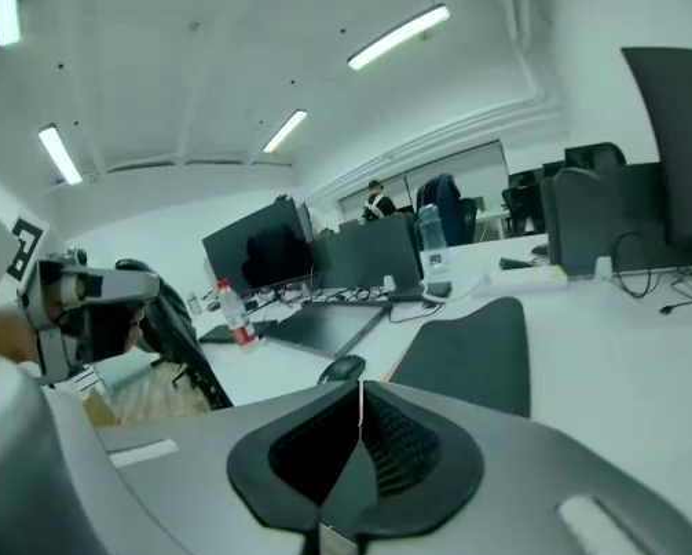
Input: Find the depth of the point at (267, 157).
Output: That's 451.4 cm.
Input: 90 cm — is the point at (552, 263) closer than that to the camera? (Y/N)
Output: Y
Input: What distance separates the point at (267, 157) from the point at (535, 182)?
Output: Estimated: 524.1 cm.
